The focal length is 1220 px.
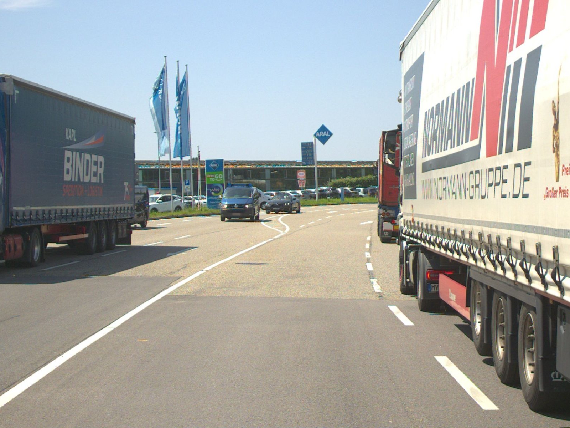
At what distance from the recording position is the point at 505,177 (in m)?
9.47

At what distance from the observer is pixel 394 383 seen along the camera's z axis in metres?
10.2

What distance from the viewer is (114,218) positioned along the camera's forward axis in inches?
1333

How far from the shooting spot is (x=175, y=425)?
8.43 metres

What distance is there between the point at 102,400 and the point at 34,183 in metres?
16.9

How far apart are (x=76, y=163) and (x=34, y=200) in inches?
147

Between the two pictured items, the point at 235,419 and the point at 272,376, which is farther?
the point at 272,376

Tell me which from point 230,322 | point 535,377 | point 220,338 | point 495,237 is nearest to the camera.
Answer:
point 535,377

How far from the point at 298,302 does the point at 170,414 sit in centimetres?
996

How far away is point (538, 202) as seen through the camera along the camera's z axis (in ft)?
26.9

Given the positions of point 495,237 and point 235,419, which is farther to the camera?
point 495,237

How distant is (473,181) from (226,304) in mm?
7284

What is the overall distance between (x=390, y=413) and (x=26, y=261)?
765 inches

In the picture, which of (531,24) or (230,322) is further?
(230,322)

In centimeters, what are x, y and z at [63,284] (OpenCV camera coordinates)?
(-386, 123, 2137)

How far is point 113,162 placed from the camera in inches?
1326

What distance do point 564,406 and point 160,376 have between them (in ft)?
13.1

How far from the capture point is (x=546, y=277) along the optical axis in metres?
7.97

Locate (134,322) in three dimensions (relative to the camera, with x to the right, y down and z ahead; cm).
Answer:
(-189, 135, 1528)

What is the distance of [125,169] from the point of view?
3529cm

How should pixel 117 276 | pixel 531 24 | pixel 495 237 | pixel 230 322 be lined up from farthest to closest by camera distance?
pixel 117 276
pixel 230 322
pixel 495 237
pixel 531 24

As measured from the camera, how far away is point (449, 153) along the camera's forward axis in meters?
13.5

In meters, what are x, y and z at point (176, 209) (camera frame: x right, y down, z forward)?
(-6.50, -0.26, 73.38)
